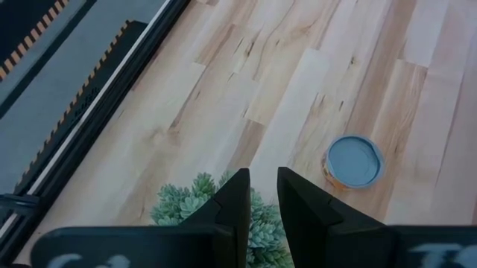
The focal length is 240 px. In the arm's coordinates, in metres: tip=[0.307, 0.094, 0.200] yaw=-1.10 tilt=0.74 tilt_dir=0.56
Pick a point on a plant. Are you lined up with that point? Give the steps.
Plant: at (181, 201)
Where the gripper would land if lowered vertically: (263, 204)
Error right in the picture ≈ -0.068 m
Error up in the picture ≈ 0.002 m
Picture right, in the arm's axes = (cos(yaw), sin(yaw)) = (cos(-1.10), sin(-1.10)) = (0.454, -0.891)
Picture up, in the arm's axes = (-sin(yaw), cos(yaw)) = (0.891, 0.454)
Move = error right × picture right + error up × picture up = -0.068 × (0.454, -0.891) + 0.002 × (0.891, 0.454) = (-0.029, 0.061) m
Target = tip + move = (0.307, 0.094) + (-0.029, 0.061) = (0.278, 0.155) m
Distance to move = √((-0.029)² + 0.061²) = 0.068 m
Lined up (within 0.02 m)? 0.068 ≥ 0.02, so no
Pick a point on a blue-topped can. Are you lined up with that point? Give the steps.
Blue-topped can: at (353, 160)
Where the gripper would land if lowered vertically: (263, 204)
Error right in the picture ≈ 0.111 m
Error up in the picture ≈ 0.059 m
Picture right, in the arm's axes = (cos(yaw), sin(yaw)) = (cos(-1.10), sin(-1.10)) = (0.454, -0.891)
Picture up, in the arm's axes = (-sin(yaw), cos(yaw)) = (0.891, 0.454)
Move = error right × picture right + error up × picture up = 0.111 × (0.454, -0.891) + 0.059 × (0.891, 0.454) = (0.103, -0.072) m
Target = tip + move = (0.307, 0.094) + (0.103, -0.072) = (0.410, 0.022) m
Distance to move = √(0.103² + (-0.072)²) = 0.126 m
Lined up (within 0.02 m)? 0.126 ≥ 0.02, so no
